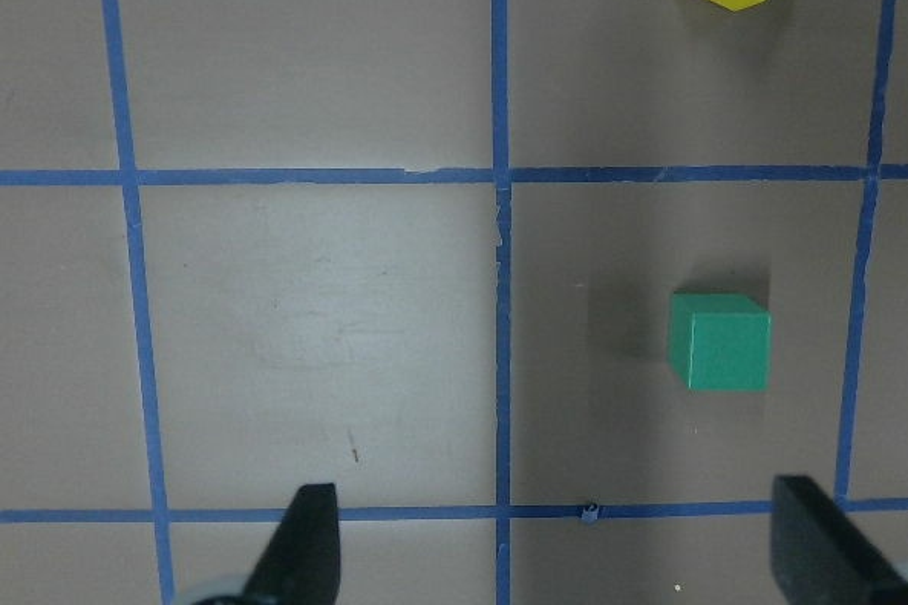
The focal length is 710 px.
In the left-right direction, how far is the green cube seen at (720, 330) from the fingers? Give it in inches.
Roughly 4.8 inches to the right.
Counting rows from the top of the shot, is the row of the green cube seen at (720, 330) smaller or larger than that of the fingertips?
The row number is smaller for the green cube seen at (720, 330).
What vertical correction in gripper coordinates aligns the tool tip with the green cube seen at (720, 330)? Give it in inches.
It's 1.1 inches down.
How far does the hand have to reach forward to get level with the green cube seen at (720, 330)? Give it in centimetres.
26.7 centimetres ahead.
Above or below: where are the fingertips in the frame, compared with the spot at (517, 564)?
In the frame, the fingertips are above the spot at (517, 564).
